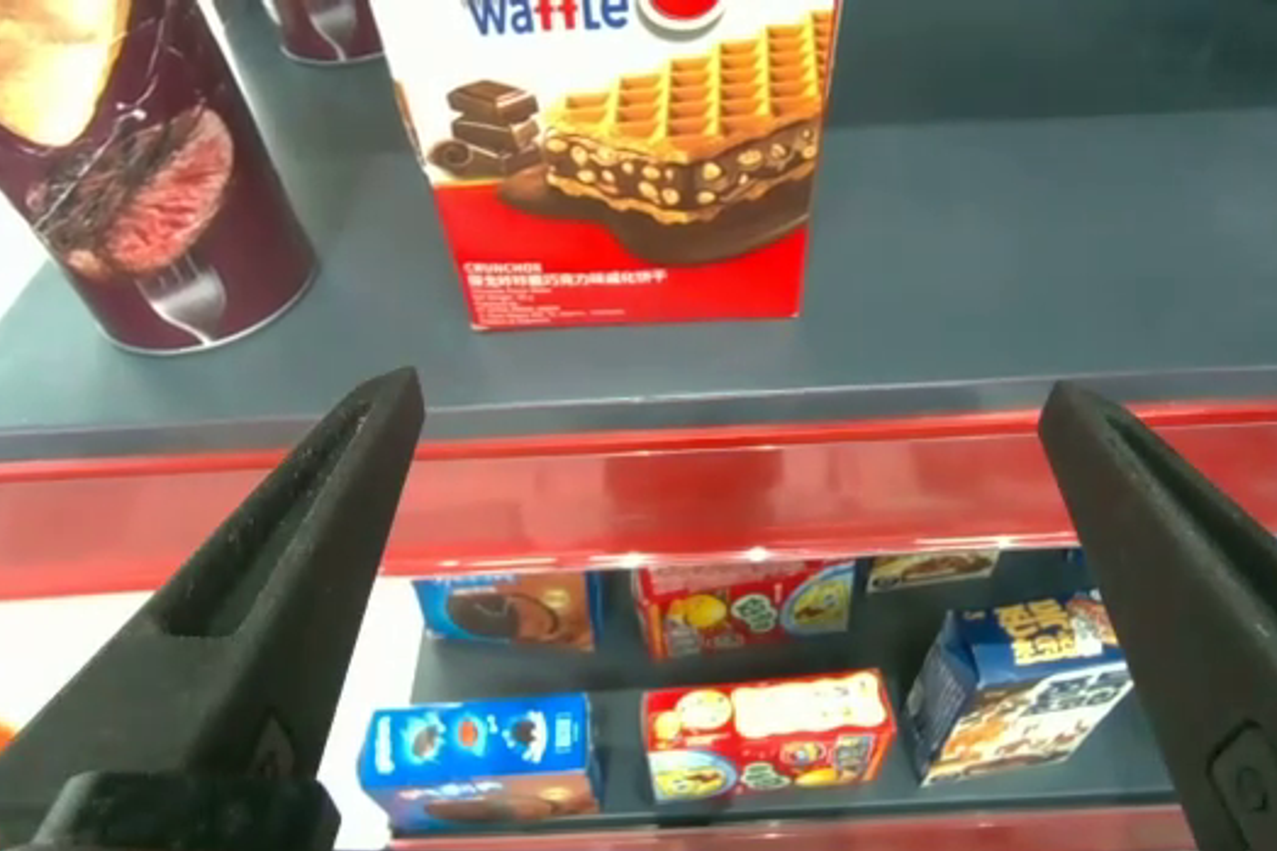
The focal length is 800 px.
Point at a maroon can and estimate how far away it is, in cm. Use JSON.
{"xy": [86, 98], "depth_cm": 18.1}
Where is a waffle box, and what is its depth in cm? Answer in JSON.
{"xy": [615, 118], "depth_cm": 18.6}
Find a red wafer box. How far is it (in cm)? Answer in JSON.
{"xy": [795, 732], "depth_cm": 46.2}
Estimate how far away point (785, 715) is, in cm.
46.7
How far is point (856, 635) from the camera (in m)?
0.566
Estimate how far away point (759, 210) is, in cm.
20.5
